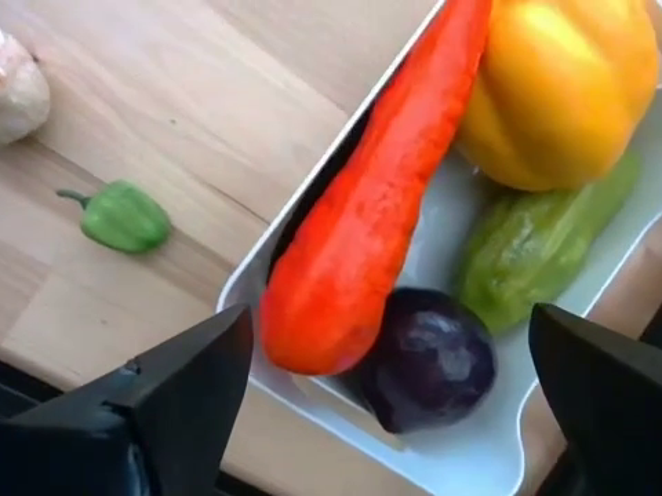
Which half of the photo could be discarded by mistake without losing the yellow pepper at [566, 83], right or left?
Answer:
left
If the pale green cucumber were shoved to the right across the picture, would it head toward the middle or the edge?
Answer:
the edge
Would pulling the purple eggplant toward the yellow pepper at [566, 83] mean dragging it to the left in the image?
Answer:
no
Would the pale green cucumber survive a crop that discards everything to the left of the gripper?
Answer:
yes
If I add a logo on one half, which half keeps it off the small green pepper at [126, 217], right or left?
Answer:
right
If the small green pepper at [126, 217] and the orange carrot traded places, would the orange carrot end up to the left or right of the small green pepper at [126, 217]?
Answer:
left
